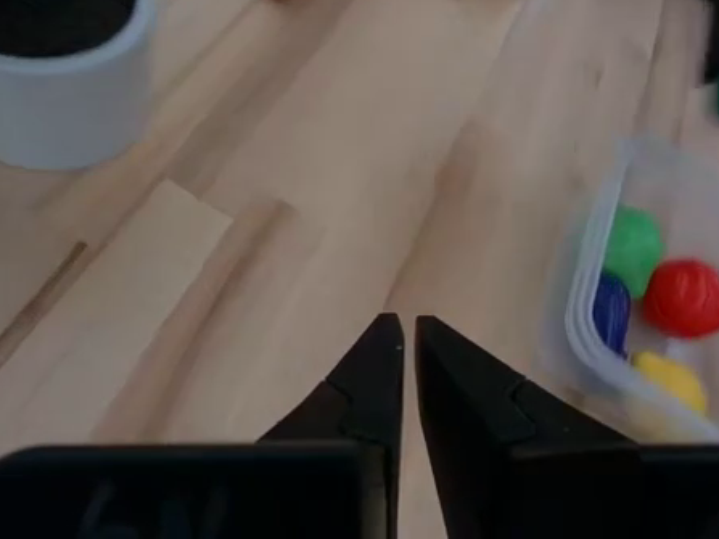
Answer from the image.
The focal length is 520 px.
If the end effector should aim straight at the white pot located at (47, 111), what in-plane move is needed?
left by 0.138 m and up by 0.039 m
What's the along-axis gap between the gripper tips and the white pot located at (47, 111)?
0.120 m
